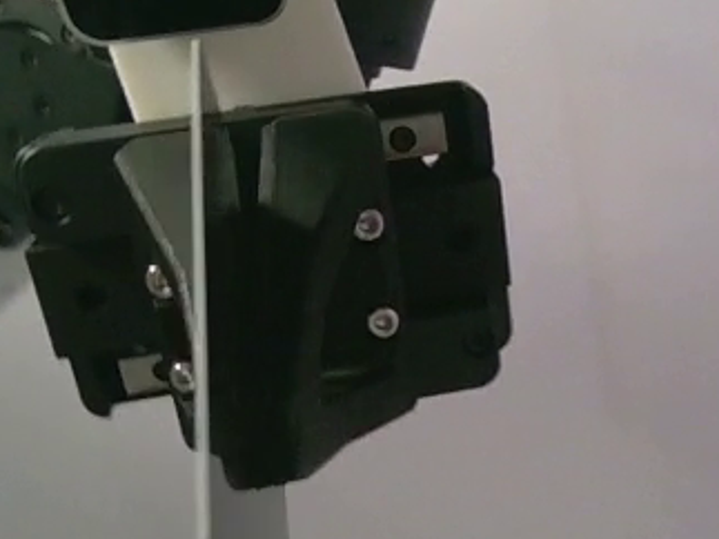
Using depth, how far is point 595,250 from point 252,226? It comes to 54.1 centimetres.
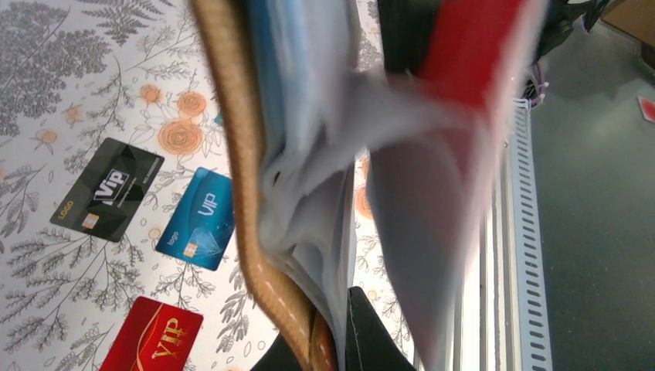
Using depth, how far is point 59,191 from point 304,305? It comes to 29.5 centimetres.
